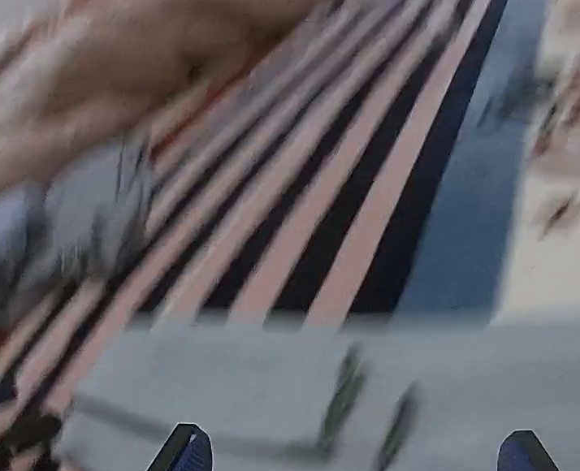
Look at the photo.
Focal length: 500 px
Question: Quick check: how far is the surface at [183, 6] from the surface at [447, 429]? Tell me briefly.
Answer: roughly 82.8 centimetres

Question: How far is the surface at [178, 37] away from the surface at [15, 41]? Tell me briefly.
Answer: Straight line: 32.8 centimetres.

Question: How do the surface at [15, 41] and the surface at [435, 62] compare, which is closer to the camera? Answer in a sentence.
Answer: The surface at [435, 62] is closer to the camera.

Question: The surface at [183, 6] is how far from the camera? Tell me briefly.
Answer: 81.6 centimetres or so.

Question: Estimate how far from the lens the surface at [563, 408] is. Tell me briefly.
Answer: Maybe 18.0 centimetres.

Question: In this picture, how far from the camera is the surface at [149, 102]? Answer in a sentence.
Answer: It's roughly 85.8 centimetres from the lens.

